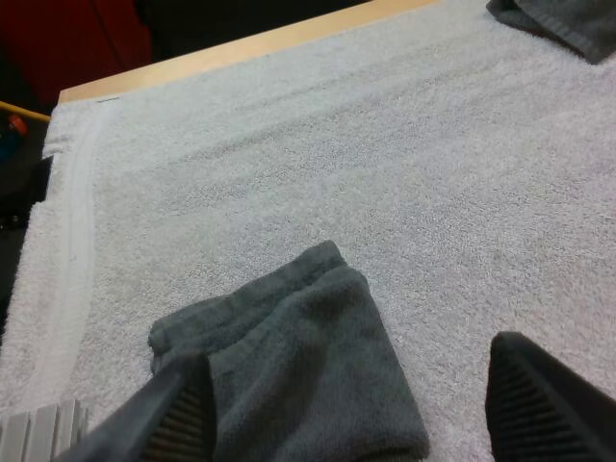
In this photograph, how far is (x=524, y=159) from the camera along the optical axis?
39.5 centimetres

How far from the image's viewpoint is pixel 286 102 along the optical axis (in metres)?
0.48

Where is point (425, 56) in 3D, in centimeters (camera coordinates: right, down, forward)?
(8.6, -15.2, 48.6)

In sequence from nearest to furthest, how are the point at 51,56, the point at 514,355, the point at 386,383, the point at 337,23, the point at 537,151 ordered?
the point at 514,355 → the point at 386,383 → the point at 537,151 → the point at 337,23 → the point at 51,56

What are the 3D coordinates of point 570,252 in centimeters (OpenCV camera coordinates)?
(14.3, 0.7, 33.9)

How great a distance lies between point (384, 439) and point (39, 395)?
20.4 cm

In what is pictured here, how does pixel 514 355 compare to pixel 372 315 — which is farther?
pixel 372 315

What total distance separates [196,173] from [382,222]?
15.3 cm

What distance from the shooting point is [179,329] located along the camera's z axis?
0.34m

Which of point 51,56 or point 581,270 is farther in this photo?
point 51,56

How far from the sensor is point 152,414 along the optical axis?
8.1 cm

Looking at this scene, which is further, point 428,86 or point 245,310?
point 428,86

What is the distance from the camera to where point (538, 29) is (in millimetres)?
475

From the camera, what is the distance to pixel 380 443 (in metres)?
0.26

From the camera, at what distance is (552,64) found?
17.93 inches

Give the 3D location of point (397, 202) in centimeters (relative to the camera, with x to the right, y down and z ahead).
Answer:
(5.1, -2.5, 38.7)

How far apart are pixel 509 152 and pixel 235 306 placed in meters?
0.21

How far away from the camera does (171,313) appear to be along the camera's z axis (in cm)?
36.0

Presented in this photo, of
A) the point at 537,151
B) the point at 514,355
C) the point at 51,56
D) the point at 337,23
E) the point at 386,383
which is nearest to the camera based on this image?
the point at 514,355

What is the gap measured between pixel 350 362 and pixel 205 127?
0.870ft

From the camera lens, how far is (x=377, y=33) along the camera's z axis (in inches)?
20.52

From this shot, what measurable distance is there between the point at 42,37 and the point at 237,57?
644mm

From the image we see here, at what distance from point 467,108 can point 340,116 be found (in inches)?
3.75
